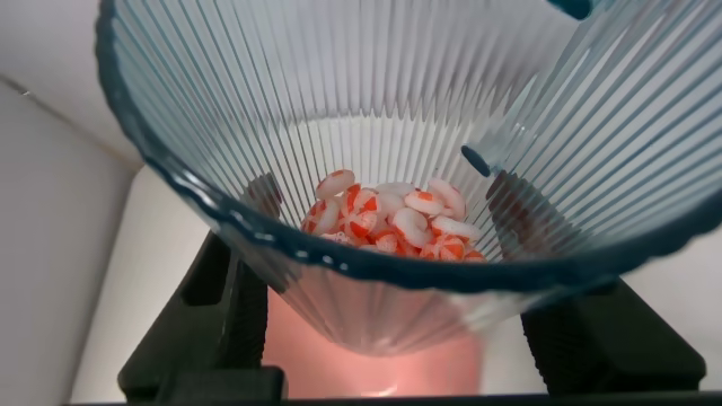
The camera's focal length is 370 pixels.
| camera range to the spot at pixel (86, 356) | 35 cm |
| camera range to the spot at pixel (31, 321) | 32 cm |
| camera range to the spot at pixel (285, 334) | 27 cm |
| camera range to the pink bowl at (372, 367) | 26 cm |
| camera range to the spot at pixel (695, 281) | 24 cm |
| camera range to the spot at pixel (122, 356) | 34 cm |
